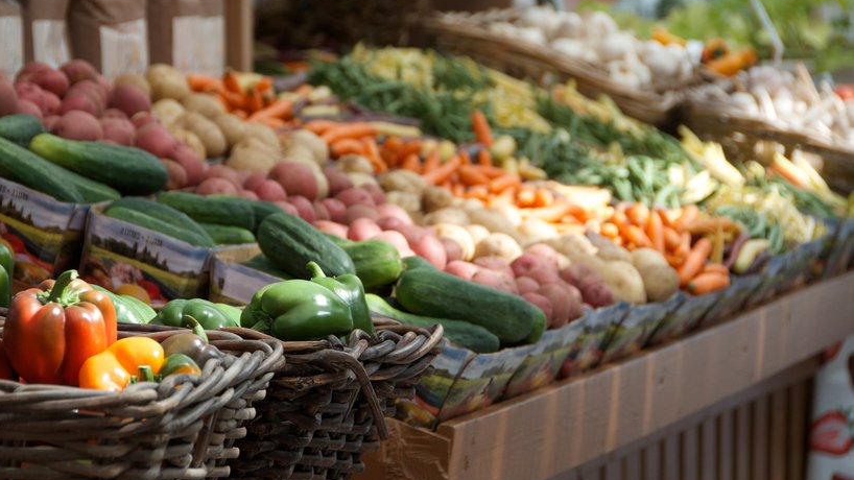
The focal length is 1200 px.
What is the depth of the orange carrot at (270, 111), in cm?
405.9
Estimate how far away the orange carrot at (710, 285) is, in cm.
351.0
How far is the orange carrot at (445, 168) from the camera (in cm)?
396.4
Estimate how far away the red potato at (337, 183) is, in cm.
338.5
